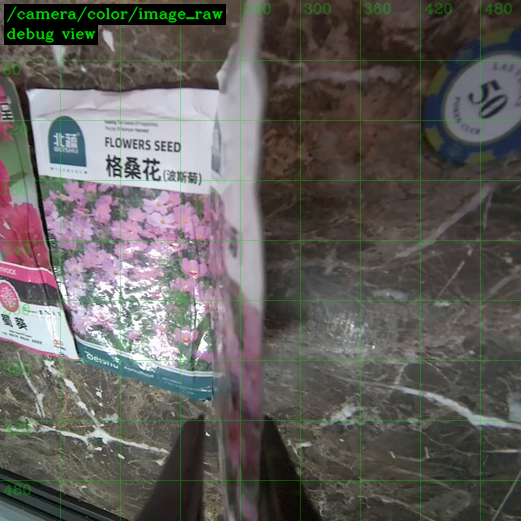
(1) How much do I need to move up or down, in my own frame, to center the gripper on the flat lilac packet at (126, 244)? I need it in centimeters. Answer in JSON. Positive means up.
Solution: {"up_cm": 2.4}
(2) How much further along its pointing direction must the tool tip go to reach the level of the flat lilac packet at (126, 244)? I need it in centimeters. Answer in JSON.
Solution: {"answer_cm": 9.4}
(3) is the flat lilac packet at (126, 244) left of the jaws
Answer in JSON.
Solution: {"answer": true}
